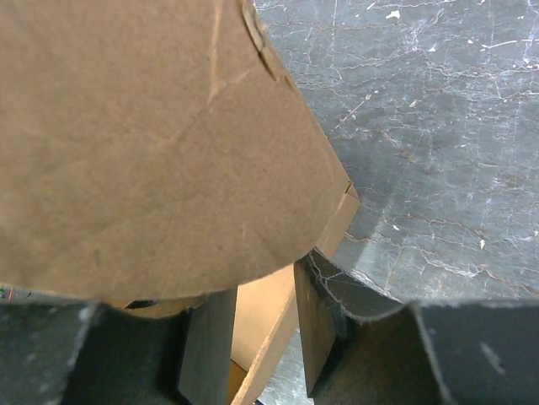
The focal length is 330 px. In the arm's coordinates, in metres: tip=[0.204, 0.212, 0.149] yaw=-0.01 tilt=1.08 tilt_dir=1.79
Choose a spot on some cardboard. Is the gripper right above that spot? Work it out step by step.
Cardboard: pixel (171, 169)
Where the gripper would land: (265, 240)
Error right in the picture: about 0.017 m, ignoring height (the point only appears left of the landing spot because of the viewpoint)
Error up in the picture: about 0.011 m
Picture right, in the arm's axes = (cos(yaw), sin(yaw)) = (cos(-0.01), sin(-0.01)) = (1.000, -0.010)
Picture up, in the arm's axes = (-sin(yaw), cos(yaw)) = (0.010, 1.000)
Move = error right * picture right + error up * picture up = 0.017 * (1.000, -0.010) + 0.011 * (0.010, 1.000) = (0.017, 0.011) m
Goal = tip + move = (0.204, 0.212) + (0.017, 0.011) = (0.221, 0.223) m
Length of the move = sqrt(0.017^2 + 0.011^2) = 0.02025 m
Lined up (within 0.02 m)? 0.02025 >= 0.02, so no
